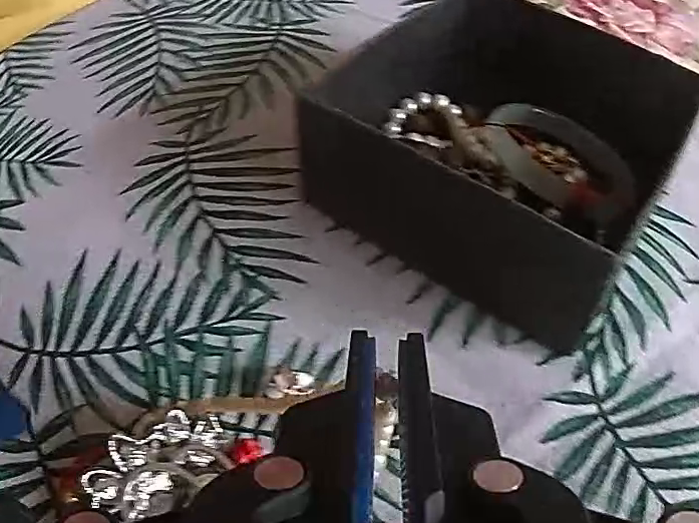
Suppose a robot drags the black box @ 480,47 a little to the right. Relative to the image, is that toward the centre or away from the centre?
Answer: away from the centre
To bring the black box @ 480,47 to the middle of the view, should the image content be dragged right or left?
Answer: left
